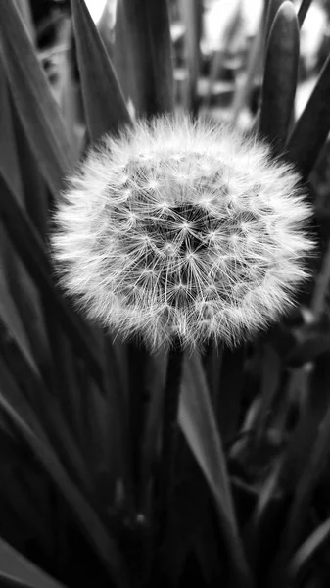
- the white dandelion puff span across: 47 mm
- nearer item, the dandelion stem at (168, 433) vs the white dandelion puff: the white dandelion puff
